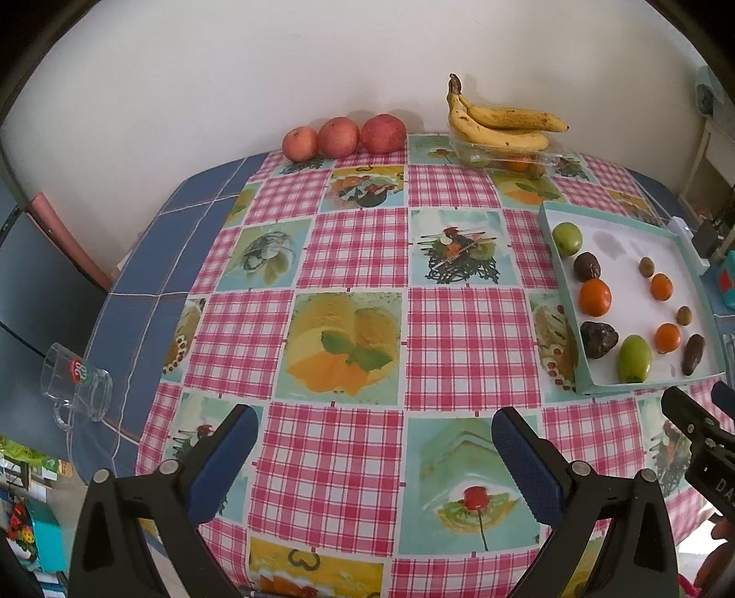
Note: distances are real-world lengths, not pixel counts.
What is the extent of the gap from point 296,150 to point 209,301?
0.312m

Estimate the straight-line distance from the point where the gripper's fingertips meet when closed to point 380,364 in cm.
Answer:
11.9

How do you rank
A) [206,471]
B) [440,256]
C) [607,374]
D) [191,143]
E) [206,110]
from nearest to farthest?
[206,471], [607,374], [440,256], [206,110], [191,143]

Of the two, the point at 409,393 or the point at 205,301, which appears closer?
the point at 409,393

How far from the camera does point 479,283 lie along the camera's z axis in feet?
0.902

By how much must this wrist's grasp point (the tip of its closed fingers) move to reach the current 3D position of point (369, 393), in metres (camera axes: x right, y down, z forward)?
(-0.002, 0.025, 0.107)

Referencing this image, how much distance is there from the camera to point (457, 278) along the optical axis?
0.923 ft

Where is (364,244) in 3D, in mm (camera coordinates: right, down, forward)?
(-9, -92, 323)

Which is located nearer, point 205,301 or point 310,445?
point 310,445

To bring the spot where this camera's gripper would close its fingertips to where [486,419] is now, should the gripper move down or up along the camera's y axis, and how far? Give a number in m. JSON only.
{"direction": "down", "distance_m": 0.045}

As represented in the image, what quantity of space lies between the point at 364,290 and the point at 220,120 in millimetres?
550

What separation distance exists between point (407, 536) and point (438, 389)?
126 mm

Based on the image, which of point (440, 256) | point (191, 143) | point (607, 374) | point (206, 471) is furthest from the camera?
point (191, 143)

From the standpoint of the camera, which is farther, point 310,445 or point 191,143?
point 191,143

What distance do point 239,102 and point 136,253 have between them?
0.384 metres

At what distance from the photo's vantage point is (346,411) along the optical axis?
9.13 inches

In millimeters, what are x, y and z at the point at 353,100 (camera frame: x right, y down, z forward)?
(-35, -424, 415)

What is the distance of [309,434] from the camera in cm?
22.5

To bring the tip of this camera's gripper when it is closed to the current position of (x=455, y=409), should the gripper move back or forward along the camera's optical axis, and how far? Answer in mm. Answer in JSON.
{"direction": "forward", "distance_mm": 90}

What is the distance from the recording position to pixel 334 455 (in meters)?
0.213

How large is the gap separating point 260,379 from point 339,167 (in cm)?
35.8

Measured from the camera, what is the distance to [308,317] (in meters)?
0.284

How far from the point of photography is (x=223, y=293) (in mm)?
318

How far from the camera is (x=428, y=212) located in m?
0.330

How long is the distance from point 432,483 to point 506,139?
1.420ft

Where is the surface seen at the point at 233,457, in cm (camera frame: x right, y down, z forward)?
(-4.7, 4.5, 8.0)

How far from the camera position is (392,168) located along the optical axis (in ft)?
1.299
